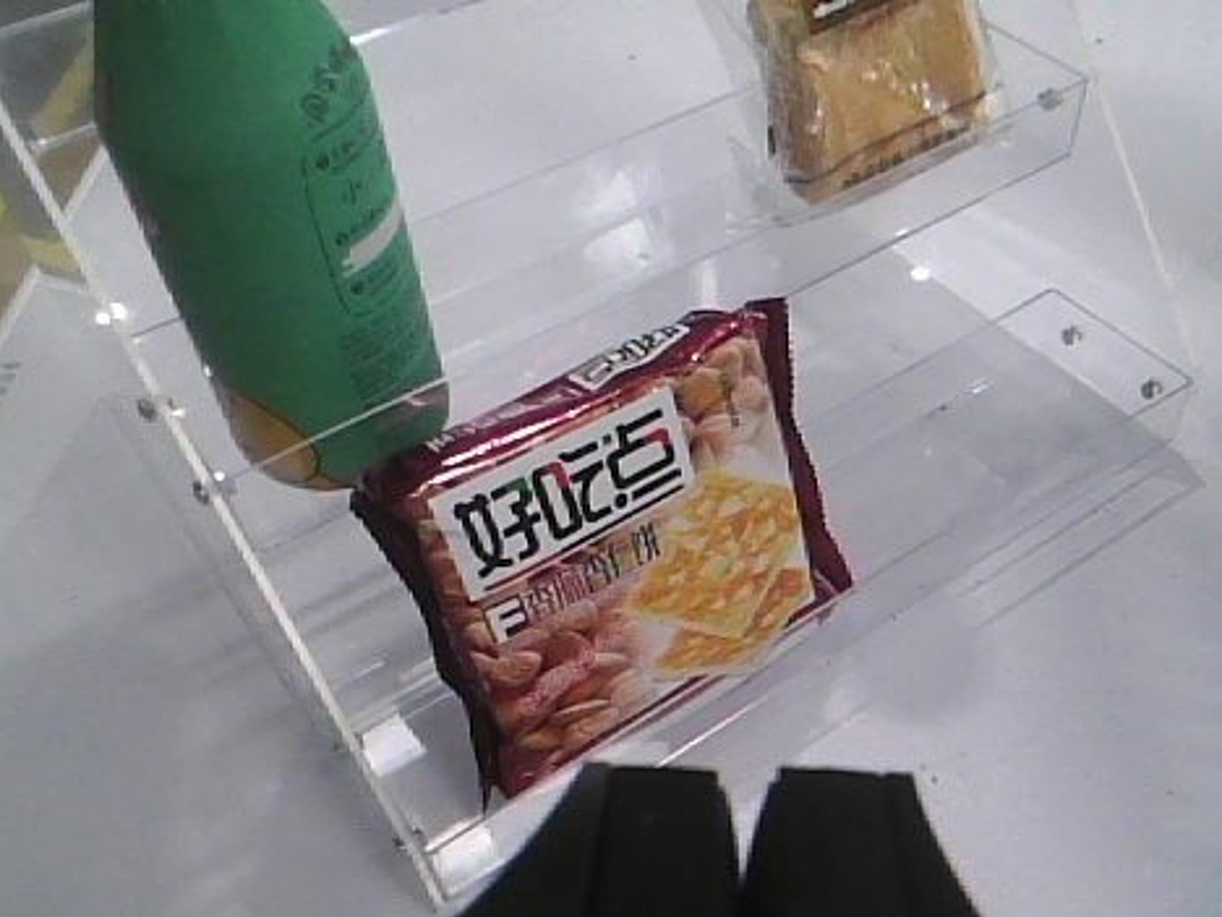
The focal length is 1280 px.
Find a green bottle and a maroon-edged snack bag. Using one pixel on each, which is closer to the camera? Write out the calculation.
Green bottle: at (238, 124), depth ≈ 30.1 cm
Maroon-edged snack bag: at (609, 542), depth ≈ 38.6 cm
Depths: 30.1 < 38.6
Closer: green bottle
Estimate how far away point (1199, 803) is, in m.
0.425
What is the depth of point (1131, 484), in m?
0.520
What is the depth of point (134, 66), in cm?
29.5
